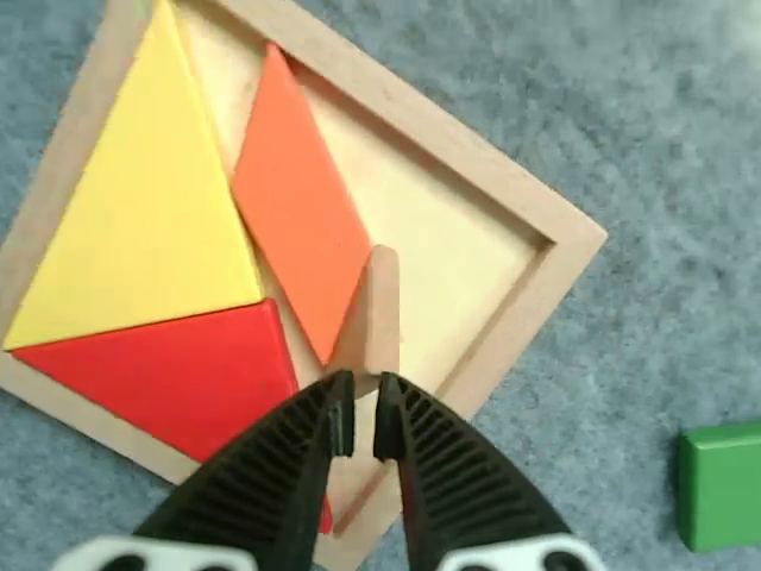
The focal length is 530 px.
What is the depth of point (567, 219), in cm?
13.2
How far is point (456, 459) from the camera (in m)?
0.095
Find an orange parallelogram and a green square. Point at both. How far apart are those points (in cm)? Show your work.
Orange parallelogram: at (299, 202), depth ≈ 12.9 cm
Green square: at (719, 488), depth ≈ 14.7 cm
Gap in the image plane ≈ 13.5 cm
Depth gap = 14.7 - 12.9 = 1.8 cm
Distance = √(gap in the image plane² + depth gap²) = √(13.5² + 1.8²) = 13.6 cm
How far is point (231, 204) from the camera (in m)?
0.127
